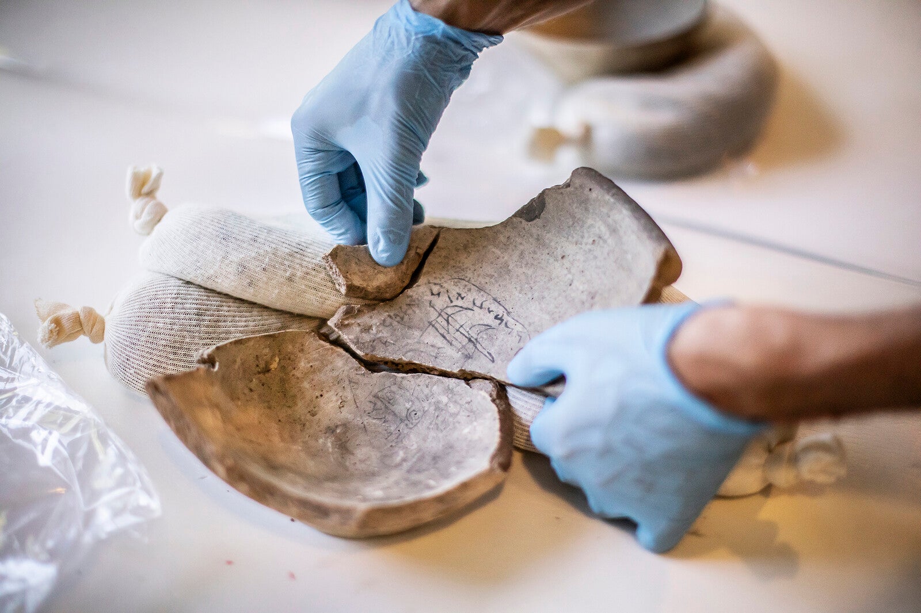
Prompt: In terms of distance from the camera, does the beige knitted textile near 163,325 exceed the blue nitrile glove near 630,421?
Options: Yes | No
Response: Yes

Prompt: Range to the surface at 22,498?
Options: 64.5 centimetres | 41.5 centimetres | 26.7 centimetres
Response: 41.5 centimetres

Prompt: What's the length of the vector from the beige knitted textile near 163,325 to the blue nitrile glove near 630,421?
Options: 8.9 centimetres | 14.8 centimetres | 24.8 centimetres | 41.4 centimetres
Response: 24.8 centimetres

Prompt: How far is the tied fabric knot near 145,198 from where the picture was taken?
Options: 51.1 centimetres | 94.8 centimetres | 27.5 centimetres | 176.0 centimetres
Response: 51.1 centimetres

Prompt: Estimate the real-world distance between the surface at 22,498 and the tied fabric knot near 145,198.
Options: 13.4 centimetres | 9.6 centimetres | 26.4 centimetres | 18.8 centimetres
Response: 18.8 centimetres

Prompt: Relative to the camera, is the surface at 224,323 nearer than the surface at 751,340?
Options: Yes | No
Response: No

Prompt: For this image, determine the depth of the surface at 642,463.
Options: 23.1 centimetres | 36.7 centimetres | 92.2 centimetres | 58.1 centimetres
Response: 36.7 centimetres

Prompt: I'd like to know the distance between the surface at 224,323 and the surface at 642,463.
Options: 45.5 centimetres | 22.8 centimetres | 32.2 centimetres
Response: 22.8 centimetres

